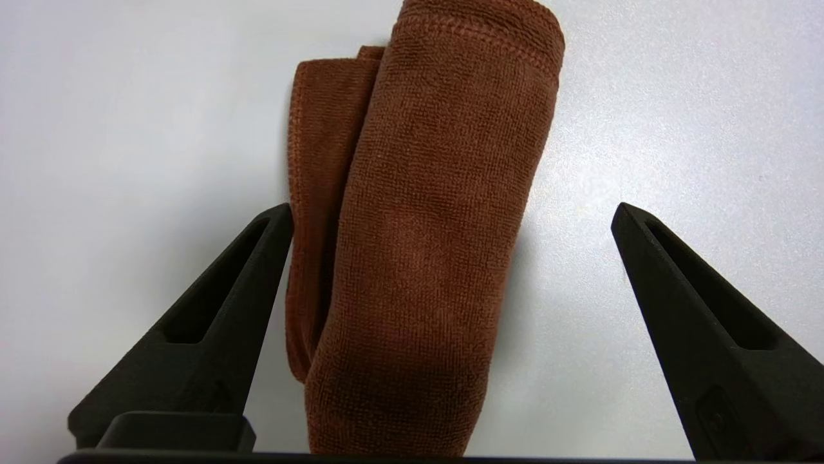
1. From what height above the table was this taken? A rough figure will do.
180 millimeters
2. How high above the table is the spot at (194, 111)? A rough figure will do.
0 millimeters
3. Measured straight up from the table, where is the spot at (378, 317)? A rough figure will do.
55 millimeters
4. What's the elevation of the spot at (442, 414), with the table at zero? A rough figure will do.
51 millimeters
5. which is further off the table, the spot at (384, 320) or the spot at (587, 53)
The spot at (384, 320)
